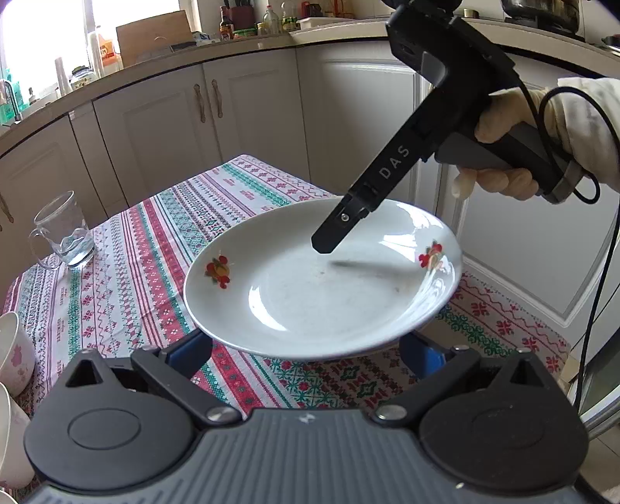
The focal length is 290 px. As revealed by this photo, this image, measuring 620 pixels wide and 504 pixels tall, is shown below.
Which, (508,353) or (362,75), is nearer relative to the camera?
(508,353)

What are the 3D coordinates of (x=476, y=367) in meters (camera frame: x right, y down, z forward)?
(0.056, 0.035, 0.079)

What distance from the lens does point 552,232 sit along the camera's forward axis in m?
0.51

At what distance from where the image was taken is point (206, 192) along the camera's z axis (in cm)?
44.7

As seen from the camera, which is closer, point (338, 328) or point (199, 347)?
point (199, 347)

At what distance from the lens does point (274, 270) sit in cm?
20.4

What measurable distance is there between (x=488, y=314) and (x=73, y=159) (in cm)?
107.3

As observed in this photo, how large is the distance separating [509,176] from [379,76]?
2.403 ft

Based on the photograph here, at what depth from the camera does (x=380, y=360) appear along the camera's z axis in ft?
0.65

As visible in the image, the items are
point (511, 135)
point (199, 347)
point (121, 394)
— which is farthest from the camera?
point (511, 135)

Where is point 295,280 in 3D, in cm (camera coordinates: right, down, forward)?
(-0.8, 1.3, 19.4)

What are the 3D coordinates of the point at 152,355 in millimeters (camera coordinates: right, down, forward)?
(-54, 33, 87)

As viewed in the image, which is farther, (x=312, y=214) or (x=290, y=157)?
(x=290, y=157)

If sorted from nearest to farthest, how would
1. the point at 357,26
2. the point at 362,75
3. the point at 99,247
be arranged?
the point at 99,247 → the point at 357,26 → the point at 362,75

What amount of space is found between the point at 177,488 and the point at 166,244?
356 millimetres

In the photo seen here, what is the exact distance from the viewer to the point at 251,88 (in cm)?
91.3

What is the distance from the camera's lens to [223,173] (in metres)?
0.49

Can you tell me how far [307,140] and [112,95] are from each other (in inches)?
31.84

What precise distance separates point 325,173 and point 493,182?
108.3 centimetres

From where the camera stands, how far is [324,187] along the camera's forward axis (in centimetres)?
124.9

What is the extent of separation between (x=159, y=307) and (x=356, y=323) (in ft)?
0.66

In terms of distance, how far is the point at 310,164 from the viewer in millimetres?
1240

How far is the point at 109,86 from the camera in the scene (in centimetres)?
59.3
